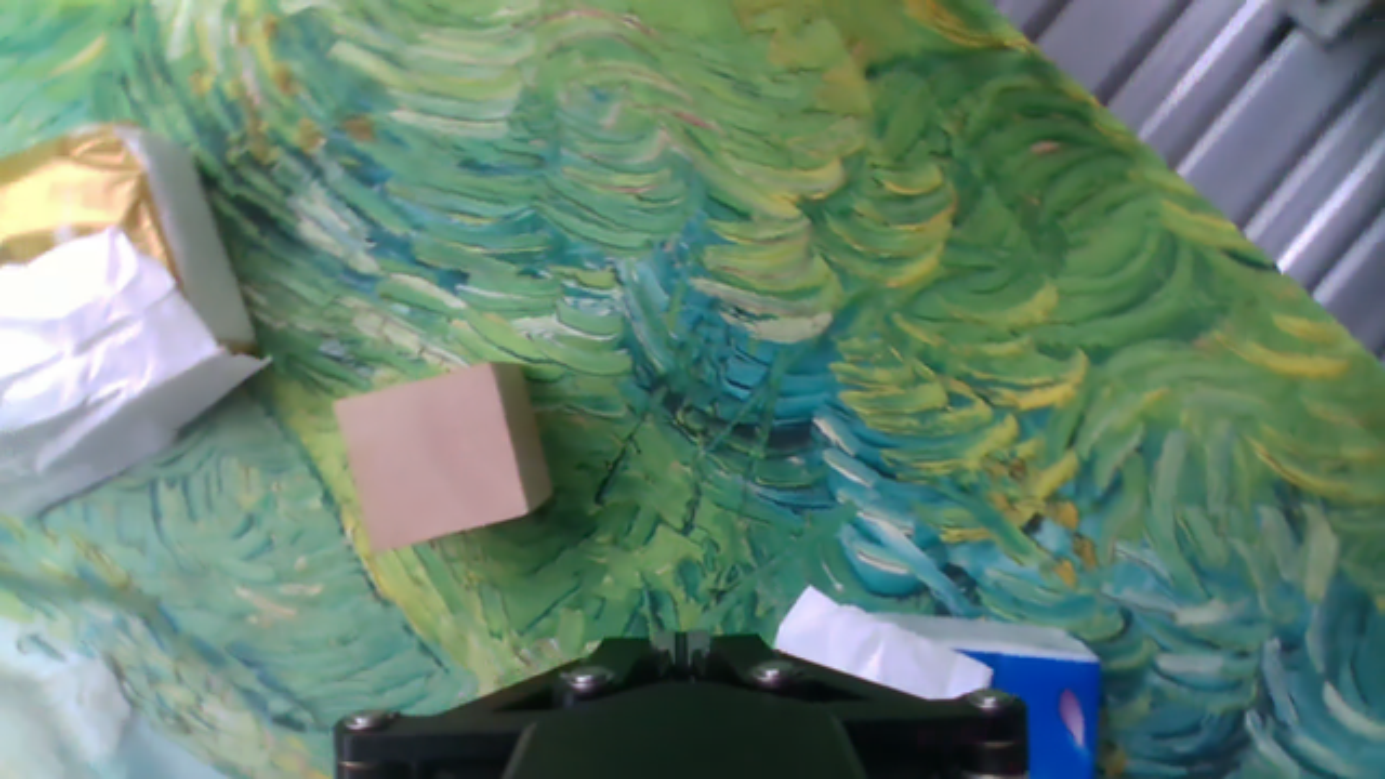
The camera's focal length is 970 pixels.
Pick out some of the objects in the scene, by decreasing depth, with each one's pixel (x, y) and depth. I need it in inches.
1. white paper: [845, 639], 14.8 in
2. blue box: [1059, 678], 14.6 in
3. gold foil box: [96, 178], 14.4 in
4. white paper: [104, 360], 14.3 in
5. brown cardboard box: [457, 451], 14.2 in

